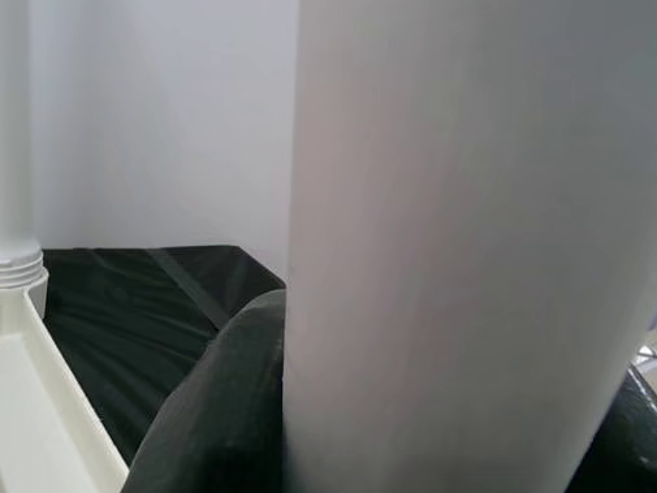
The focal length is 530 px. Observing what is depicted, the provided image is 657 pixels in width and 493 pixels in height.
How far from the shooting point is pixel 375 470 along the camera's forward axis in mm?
55

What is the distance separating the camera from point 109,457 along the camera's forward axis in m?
0.269

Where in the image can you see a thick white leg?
(457,239)

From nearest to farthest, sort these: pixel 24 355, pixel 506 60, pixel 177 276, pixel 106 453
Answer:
1. pixel 506 60
2. pixel 106 453
3. pixel 24 355
4. pixel 177 276

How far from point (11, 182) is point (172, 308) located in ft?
0.531

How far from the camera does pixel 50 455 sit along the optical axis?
28.1 cm

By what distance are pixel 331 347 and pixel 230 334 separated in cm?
1.8

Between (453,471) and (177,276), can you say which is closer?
(453,471)

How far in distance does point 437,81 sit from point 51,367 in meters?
0.360

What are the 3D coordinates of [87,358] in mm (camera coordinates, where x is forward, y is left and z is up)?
(377, 169, -79)

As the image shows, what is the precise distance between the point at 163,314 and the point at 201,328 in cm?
4.1

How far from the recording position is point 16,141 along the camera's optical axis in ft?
1.344

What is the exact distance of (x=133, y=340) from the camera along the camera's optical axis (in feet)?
1.363

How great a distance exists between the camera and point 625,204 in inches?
1.98

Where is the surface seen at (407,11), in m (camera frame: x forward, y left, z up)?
(0.049, -0.007, 0.022)

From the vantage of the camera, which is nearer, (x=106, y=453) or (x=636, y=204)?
(x=636, y=204)

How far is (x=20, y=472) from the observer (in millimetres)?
267

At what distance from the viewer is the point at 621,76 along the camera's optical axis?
0.046 meters
